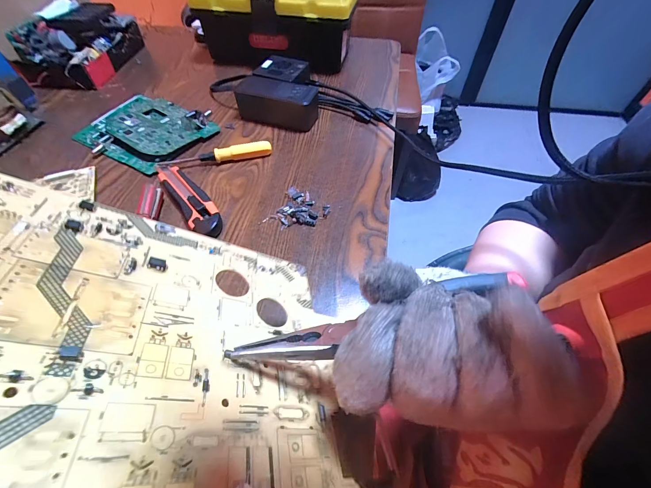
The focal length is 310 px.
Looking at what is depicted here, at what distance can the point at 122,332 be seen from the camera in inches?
5.82

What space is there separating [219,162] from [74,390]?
38.0 cm

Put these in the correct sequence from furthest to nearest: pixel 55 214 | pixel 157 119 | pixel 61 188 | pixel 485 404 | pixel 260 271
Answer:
pixel 157 119 > pixel 61 188 > pixel 260 271 > pixel 55 214 > pixel 485 404

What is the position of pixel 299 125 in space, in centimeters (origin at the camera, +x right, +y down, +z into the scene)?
(-5.0, -22.7, 58.6)

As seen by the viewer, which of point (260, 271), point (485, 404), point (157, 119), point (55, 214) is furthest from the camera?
point (157, 119)

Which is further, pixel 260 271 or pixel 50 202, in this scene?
pixel 260 271

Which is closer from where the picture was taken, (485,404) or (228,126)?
(485,404)

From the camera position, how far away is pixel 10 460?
0.10 m

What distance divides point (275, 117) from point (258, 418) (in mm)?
516

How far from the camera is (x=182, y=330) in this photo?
16.6 cm

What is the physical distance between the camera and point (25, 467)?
0.10 m

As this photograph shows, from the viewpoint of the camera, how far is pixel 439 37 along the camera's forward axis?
1376 millimetres

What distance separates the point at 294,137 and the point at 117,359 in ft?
1.36

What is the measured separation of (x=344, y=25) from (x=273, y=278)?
1.636 feet

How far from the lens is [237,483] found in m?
0.13

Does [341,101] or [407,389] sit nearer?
[407,389]

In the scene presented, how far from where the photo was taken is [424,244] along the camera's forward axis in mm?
1335

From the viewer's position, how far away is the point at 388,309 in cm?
13.3

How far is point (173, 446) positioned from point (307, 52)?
0.65m

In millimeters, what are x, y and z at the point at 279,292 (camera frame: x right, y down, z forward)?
(-35, 37, 231)

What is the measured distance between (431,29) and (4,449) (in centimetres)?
166.8

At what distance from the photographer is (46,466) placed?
0.337ft

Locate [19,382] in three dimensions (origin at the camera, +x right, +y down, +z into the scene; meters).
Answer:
(-0.114, 0.052, 0.114)
